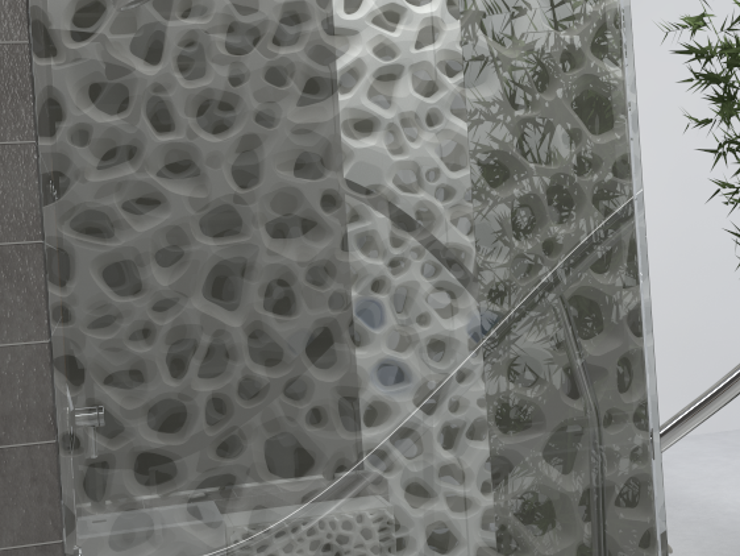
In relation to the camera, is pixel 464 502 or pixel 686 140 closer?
pixel 464 502

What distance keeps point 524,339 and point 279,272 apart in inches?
15.0

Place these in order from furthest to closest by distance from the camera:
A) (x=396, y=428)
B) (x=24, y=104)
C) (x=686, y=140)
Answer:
(x=686, y=140)
(x=396, y=428)
(x=24, y=104)

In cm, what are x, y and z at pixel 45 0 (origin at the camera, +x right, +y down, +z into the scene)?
(-44, -37, 158)

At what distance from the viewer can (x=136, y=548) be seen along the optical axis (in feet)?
5.29

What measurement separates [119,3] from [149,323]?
1.44 feet

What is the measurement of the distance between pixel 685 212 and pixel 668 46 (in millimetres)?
1362

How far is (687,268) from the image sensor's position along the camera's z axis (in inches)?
371

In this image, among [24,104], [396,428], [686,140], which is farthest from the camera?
[686,140]

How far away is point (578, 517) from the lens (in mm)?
1763

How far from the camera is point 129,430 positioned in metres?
1.61

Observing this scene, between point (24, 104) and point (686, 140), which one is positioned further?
point (686, 140)

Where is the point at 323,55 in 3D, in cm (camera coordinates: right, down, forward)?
(-7, -32, 166)

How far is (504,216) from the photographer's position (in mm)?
1731

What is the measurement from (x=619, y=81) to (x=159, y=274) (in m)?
0.75

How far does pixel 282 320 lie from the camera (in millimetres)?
1655

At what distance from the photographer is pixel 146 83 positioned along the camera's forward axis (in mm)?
1609

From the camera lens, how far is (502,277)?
5.68 ft

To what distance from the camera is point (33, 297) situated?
5.17 ft

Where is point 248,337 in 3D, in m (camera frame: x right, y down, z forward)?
(-0.17, 0.08, 1.64)

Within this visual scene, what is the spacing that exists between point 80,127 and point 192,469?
1.61 feet

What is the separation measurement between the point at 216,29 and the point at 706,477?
690 cm

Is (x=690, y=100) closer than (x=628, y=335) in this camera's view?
No
